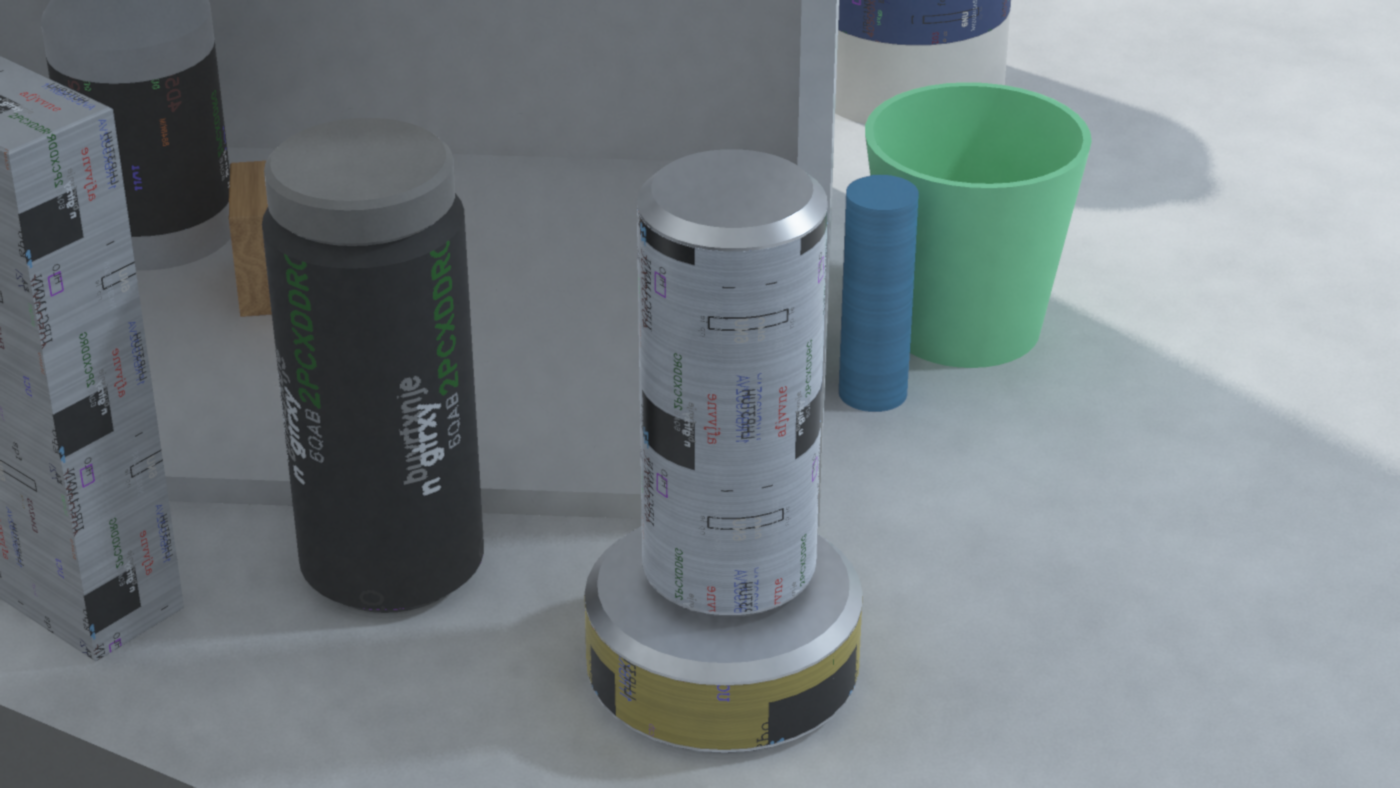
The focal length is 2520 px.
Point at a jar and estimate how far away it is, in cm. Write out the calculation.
Location: (375, 361)
Endpoints: (357, 118), (386, 612)
Size in pixels = sqrt((386 - 357)^2 + (612 - 118)^2) = 495 px
Actual size: about 15.8 cm
Depth = focal length * actual size / size in pixels = 2520 * 15.8 / 495 = 80.4 cm
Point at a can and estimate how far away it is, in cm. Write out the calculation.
Location: (730, 379)
Endpoints: (732, 149), (732, 616)
Size in pixels = 616 - 149 = 467 px
Actual size: about 13.9 cm
Depth = focal length * actual size / size in pixels = 2520 * 13.9 / 467 = 75.0 cm
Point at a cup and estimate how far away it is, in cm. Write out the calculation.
Location: (981, 228)
Endpoints: (918, 356), (991, 84)
Size in pixels = sqrt((991 - 918)^2 + (356 - 84)^2) = 282 px
Actual size: about 10.6 cm
Depth = focal length * actual size / size in pixels = 2520 * 10.6 / 282 = 94.7 cm
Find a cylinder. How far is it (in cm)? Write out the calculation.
Location: (877, 292)
Endpoints: (873, 411), (882, 175)
Size in pixels = sqrt((882 - 873)^2 + (411 - 175)^2) = 236 px
Actual size: about 8.7 cm
Depth = focal length * actual size / size in pixels = 2520 * 8.7 / 236 = 92.9 cm
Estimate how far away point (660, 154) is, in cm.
104.2
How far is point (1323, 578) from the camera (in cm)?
82.6
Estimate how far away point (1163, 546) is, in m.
0.840
